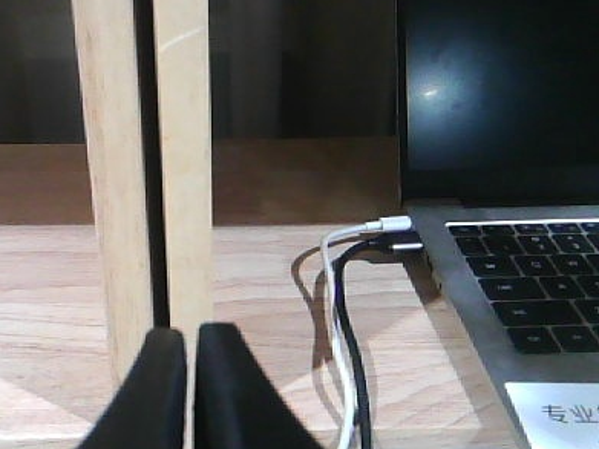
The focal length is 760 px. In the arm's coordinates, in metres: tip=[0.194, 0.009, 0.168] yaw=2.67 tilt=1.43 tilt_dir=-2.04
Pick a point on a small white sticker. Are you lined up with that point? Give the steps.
Small white sticker: pixel (587, 431)
Spot straight below the gripper: below the picture
Gap right in the picture ~ 0.154 m
Gap up in the picture ~ 0.126 m
Picture right, in the arm's axes = (cos(yaw), sin(yaw)) = (cos(2.67), sin(2.67)) = (-0.891, 0.454)
Picture up, in the arm's axes = (-sin(yaw), cos(yaw)) = (-0.454, -0.891)
Move = gap right * picture right + gap up * picture up = 0.154 * (-0.891, 0.454) + 0.126 * (-0.454, -0.891) = (-0.194, -0.042) m
Goal = tip + move = (0.194, 0.009) + (-0.194, -0.042) = (0.000, -0.033) m
Length of the move = sqrt((-0.194)**2 + (-0.042)**2) = 0.198 m
Lined up (within 0.02 m)? 0.198 >= 0.02, so no
